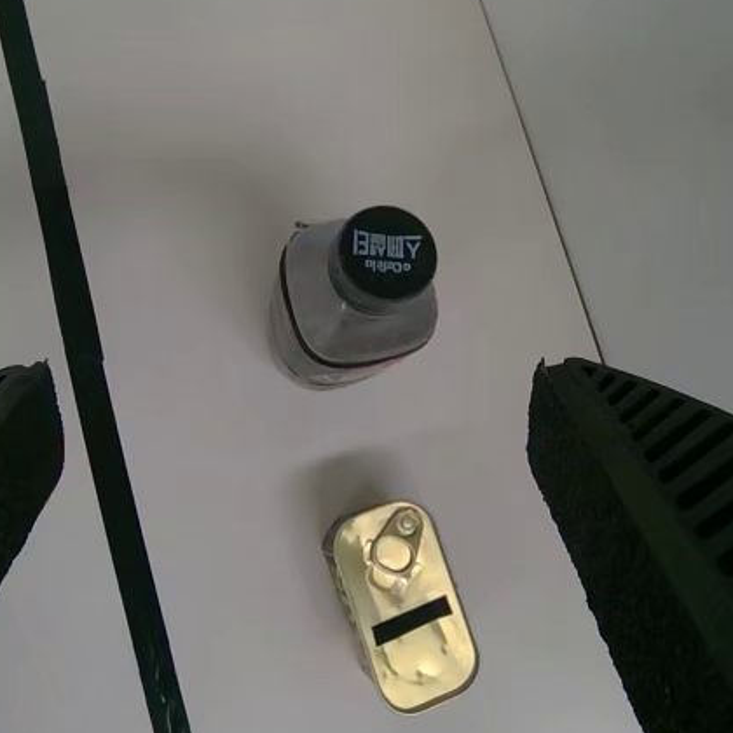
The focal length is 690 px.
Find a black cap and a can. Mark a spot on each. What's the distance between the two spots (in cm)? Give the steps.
Black cap: at (388, 250), depth ≈ 25.7 cm
Can: at (391, 576), depth ≈ 34.8 cm
Gap across the image ≈ 15.4 cm
Depth gap = 34.8 - 25.7 = 9.1 cm
Total distance = √(gap across the image² + depth gap²) = √(15.4² + 9.1²) = 17.9 cm
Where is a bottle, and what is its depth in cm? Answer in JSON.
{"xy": [353, 306], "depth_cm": 26.6}
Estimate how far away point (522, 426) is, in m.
0.427
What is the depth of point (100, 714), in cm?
35.0
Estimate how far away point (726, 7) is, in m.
0.304
